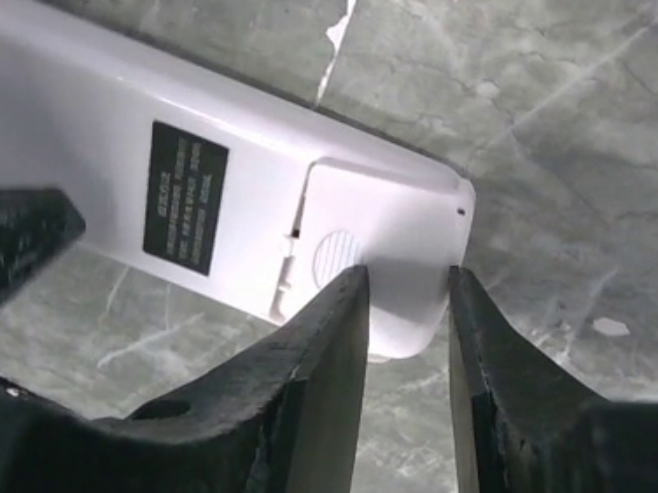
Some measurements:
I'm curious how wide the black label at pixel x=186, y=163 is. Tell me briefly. Close to 0.7 inches.
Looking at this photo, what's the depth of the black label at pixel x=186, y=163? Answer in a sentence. It's roughly 5.8 inches from the lens.
